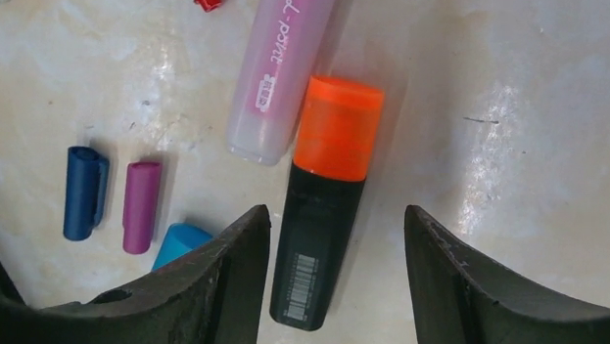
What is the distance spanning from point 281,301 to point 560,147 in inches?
4.84

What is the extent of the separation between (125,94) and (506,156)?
0.488ft

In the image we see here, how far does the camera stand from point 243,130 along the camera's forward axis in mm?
154

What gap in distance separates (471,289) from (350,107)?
0.262 feet

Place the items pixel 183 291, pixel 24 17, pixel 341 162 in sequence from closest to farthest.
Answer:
pixel 183 291 < pixel 341 162 < pixel 24 17

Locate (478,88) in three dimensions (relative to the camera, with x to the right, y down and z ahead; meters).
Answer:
(0.061, -0.029, 0.142)

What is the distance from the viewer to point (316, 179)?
0.492 feet

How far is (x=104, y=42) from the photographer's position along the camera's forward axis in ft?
0.552

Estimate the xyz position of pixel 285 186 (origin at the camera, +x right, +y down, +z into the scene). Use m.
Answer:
(-0.007, 0.006, 0.172)

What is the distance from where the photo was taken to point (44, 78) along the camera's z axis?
180 millimetres

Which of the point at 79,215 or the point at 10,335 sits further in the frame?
the point at 79,215

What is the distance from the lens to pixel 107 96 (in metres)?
0.176

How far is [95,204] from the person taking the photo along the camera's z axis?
7.49 inches

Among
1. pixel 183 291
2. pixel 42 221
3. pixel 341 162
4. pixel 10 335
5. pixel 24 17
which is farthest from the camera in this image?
pixel 42 221

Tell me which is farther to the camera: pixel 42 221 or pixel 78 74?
pixel 42 221

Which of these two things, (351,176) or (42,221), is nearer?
(351,176)

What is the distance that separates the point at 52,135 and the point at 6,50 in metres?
0.037

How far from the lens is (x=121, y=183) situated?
0.189 meters

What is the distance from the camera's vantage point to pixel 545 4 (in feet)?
0.419

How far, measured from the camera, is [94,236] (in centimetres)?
20.3

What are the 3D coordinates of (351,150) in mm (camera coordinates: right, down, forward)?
(16, -8, 145)

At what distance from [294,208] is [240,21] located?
0.071 m

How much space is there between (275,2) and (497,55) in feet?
0.251
